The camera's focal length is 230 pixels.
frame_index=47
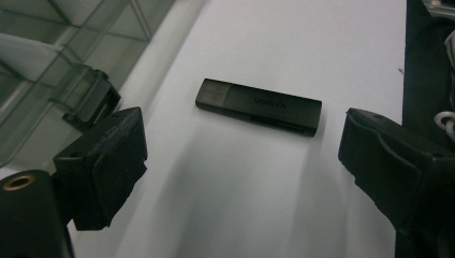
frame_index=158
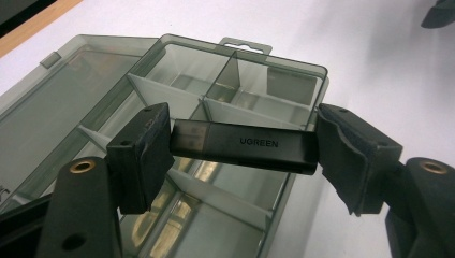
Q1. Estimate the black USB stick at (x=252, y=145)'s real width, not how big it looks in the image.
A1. About 1.6 centimeters

